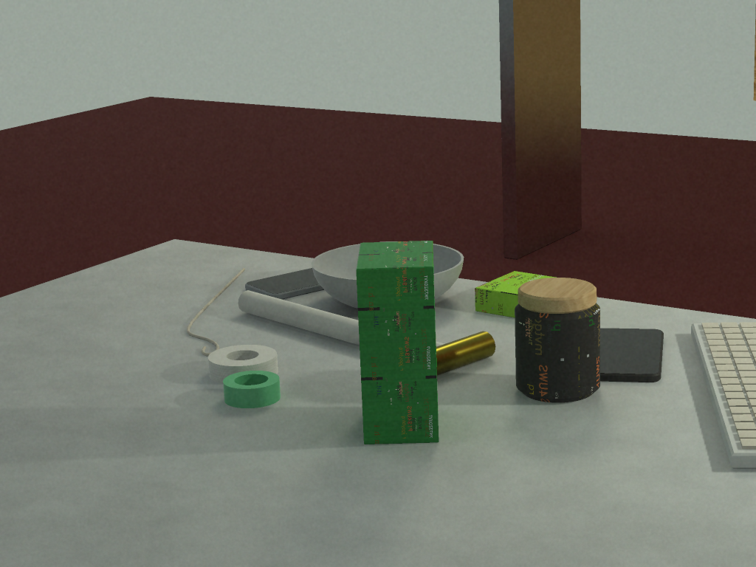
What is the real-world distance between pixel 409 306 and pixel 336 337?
1.068ft

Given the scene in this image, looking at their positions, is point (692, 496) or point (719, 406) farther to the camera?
point (719, 406)

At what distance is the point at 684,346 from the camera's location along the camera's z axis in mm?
1600

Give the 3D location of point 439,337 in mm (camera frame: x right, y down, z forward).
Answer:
(64, 56, 1660)

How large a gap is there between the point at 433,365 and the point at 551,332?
0.138 m

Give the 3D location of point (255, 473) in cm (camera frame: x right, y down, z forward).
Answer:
(-10.1, 15.8, 132.2)

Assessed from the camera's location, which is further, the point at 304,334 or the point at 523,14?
the point at 523,14

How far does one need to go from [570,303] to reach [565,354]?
4.6cm

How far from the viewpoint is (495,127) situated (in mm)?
6701

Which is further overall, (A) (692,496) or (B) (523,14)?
(B) (523,14)

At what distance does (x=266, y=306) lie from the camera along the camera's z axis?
1.731m

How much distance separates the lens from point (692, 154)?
235.43 inches

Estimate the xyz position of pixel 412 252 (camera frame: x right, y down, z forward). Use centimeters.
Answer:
(3.0, -2.6, 137.7)

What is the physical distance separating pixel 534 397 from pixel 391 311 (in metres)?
0.196

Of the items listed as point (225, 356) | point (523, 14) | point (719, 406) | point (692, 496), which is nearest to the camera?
point (692, 496)

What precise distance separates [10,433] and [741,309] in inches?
114.16

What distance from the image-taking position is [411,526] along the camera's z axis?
1.208 m

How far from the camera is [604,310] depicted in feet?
5.679

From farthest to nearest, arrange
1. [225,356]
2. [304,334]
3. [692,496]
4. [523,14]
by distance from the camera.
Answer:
[523,14]
[304,334]
[225,356]
[692,496]

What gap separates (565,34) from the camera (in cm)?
468.2

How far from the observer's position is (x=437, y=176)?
5.776 m

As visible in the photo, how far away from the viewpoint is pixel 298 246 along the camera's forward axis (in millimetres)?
4859

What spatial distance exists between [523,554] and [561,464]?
174mm
